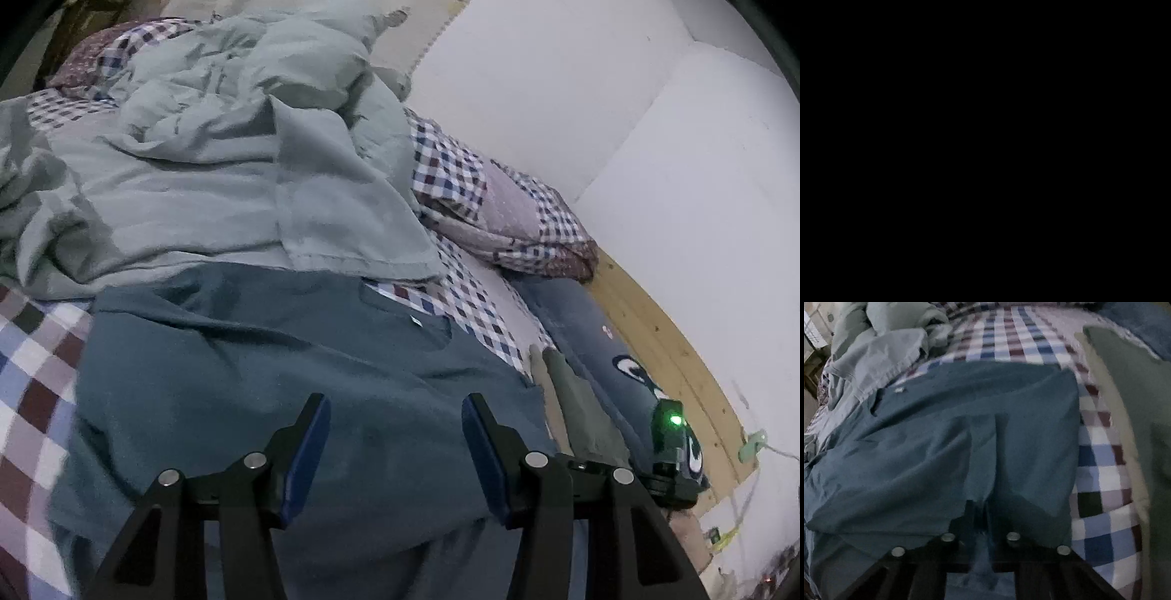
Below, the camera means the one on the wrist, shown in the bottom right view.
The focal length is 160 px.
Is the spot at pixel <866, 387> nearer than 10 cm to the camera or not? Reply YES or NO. NO
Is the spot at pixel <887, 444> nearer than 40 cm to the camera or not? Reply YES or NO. YES
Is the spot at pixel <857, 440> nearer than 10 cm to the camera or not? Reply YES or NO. NO
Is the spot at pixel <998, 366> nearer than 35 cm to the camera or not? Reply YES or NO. YES
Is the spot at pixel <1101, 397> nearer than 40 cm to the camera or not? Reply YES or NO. YES
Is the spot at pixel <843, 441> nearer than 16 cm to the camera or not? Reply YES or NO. NO
